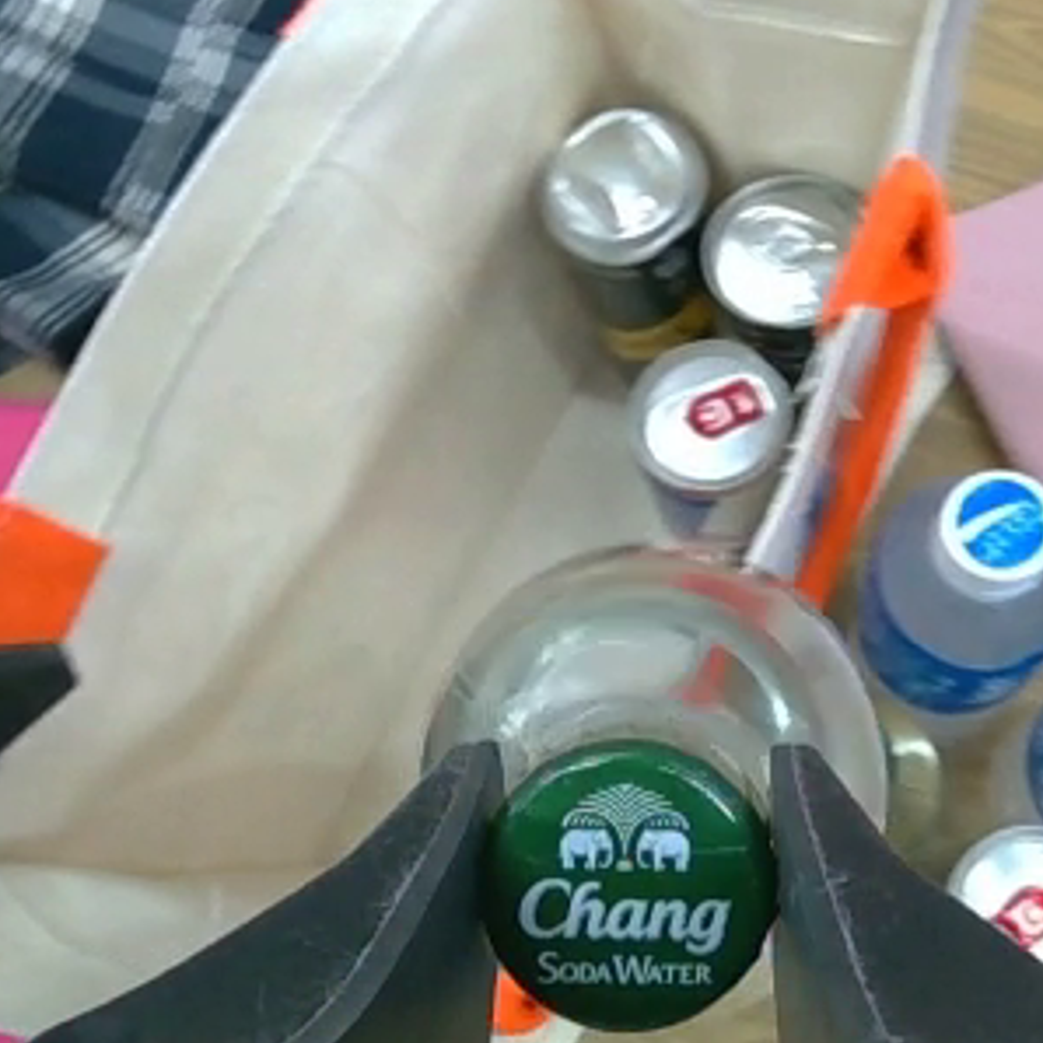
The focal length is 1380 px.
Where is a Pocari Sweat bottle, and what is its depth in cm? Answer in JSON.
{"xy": [967, 586], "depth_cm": 36.1}
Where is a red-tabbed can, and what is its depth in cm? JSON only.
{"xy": [708, 404], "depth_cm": 44.5}
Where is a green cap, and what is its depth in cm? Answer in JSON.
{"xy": [631, 859], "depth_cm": 10.9}
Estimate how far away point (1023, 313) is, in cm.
56.1
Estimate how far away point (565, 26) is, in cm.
42.1
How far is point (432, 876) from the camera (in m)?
0.104
